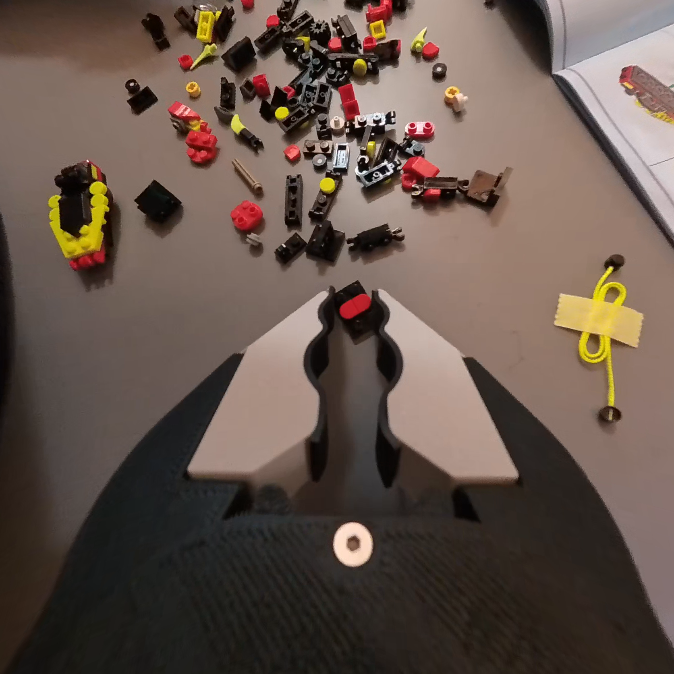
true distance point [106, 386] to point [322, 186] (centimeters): 14.9
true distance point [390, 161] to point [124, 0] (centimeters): 23.3
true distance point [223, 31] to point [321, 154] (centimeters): 11.6
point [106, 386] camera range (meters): 0.172
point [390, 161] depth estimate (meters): 0.167
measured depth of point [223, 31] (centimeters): 19.9
